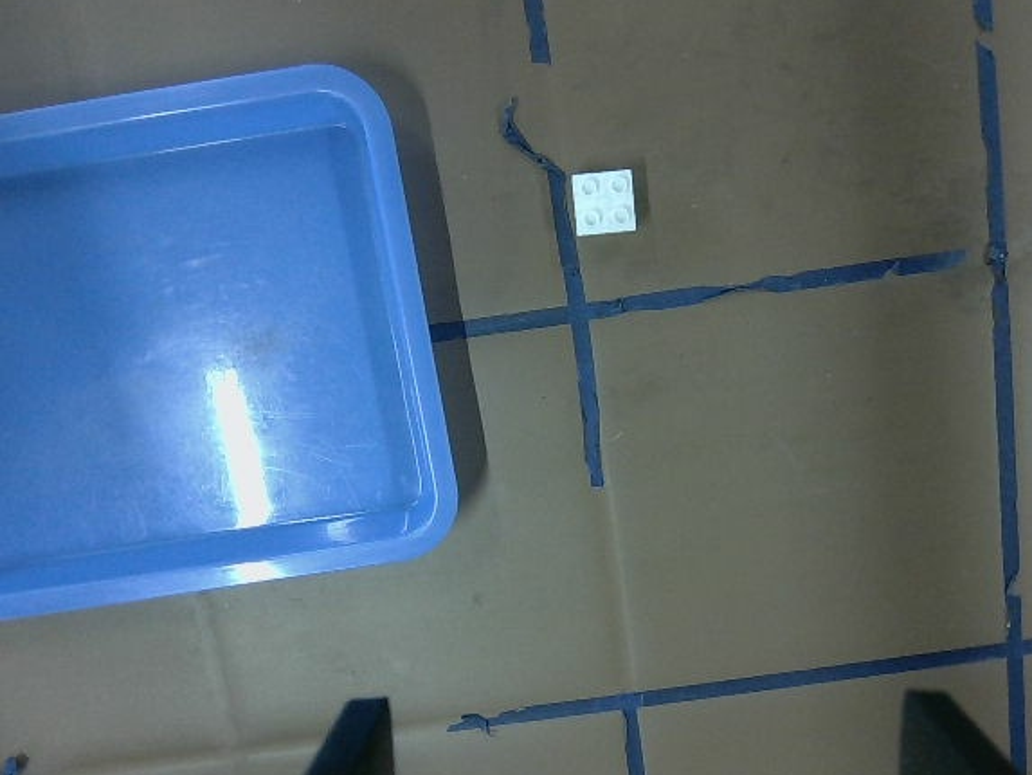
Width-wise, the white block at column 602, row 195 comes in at 3.0 centimeters.
